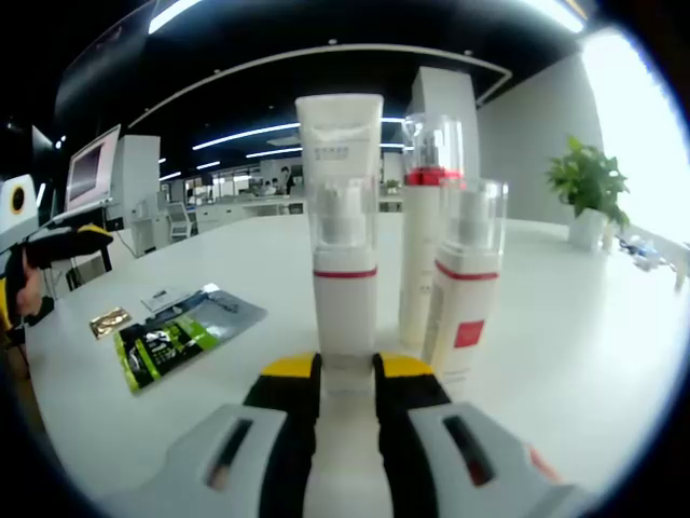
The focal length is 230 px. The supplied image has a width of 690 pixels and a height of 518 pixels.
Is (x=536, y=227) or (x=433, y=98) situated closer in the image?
(x=536, y=227)

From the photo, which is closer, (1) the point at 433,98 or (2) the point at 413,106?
(1) the point at 433,98

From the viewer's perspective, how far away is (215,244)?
52.8 centimetres

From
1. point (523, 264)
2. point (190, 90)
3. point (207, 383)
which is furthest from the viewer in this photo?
point (190, 90)

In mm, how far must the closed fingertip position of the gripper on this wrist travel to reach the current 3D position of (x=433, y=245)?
76

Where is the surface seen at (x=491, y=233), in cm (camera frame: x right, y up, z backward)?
(6.1, 0.9, -8.0)

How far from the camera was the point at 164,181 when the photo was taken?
4243 millimetres

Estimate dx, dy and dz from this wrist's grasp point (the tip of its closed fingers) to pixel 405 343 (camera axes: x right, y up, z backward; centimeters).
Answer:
(3.6, -1.2, -3.1)

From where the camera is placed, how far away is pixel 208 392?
0.110 meters

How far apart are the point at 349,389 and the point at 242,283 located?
225 mm

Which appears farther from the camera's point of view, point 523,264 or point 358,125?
point 523,264

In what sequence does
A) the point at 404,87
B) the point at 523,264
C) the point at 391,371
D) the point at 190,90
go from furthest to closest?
the point at 404,87
the point at 190,90
the point at 523,264
the point at 391,371

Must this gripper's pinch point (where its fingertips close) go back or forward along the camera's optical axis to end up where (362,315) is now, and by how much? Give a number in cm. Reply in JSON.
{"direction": "back", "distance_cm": 2.7}

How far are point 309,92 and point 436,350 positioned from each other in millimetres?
3952

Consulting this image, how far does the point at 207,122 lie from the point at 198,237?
4.232m

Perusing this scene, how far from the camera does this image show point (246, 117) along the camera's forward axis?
3.462m

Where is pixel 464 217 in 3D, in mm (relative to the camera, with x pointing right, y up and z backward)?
(50, 16, -84)

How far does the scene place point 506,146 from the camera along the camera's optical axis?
2.152 meters

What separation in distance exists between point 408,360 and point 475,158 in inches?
115.52

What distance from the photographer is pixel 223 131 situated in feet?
12.350

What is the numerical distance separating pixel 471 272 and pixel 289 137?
510.2 centimetres

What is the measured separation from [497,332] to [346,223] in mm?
173

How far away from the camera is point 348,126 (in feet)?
0.432

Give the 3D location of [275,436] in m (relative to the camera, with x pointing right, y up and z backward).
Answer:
(-0.019, -0.050, -0.046)

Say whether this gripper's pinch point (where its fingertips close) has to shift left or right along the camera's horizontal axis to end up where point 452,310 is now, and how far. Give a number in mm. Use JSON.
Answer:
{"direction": "right", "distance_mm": 36}

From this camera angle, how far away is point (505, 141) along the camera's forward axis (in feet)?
7.077

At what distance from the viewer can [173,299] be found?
231 millimetres
